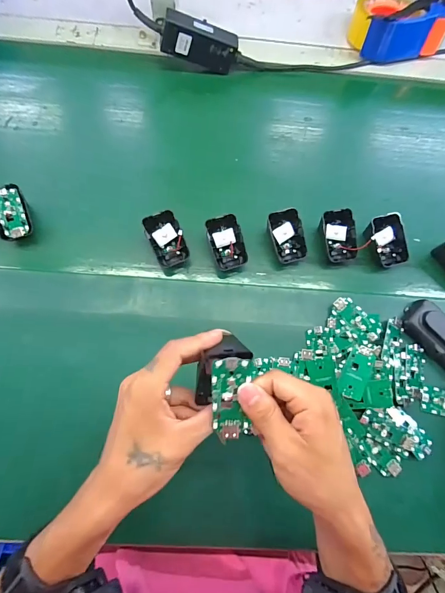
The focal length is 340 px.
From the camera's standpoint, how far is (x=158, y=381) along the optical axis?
25.6 centimetres

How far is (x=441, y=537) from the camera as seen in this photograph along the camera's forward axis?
0.38 meters

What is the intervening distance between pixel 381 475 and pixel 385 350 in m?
0.14

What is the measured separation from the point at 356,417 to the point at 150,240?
1.098 ft

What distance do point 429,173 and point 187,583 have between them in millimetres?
631

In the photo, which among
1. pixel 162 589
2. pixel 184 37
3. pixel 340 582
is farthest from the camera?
pixel 184 37

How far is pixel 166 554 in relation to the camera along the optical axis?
0.40 meters

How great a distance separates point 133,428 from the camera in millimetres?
250

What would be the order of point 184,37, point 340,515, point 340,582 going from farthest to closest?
1. point 184,37
2. point 340,582
3. point 340,515

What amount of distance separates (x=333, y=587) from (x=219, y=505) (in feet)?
0.48

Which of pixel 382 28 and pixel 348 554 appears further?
pixel 382 28

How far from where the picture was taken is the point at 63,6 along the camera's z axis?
1.982 ft

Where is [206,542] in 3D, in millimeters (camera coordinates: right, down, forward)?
(-18, 273, 380)

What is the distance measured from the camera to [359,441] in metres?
0.40

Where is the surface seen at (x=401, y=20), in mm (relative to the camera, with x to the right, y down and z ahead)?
(293, -453, 542)

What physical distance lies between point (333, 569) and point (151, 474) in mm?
175

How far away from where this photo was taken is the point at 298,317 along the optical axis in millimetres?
439

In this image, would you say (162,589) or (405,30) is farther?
(405,30)

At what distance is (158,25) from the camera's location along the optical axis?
50.7 centimetres

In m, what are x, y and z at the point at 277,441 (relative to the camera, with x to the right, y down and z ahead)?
(0.041, 0.108, 0.255)

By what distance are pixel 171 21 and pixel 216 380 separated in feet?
1.72

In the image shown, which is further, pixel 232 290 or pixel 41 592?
pixel 232 290

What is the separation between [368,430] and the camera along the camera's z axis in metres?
0.40
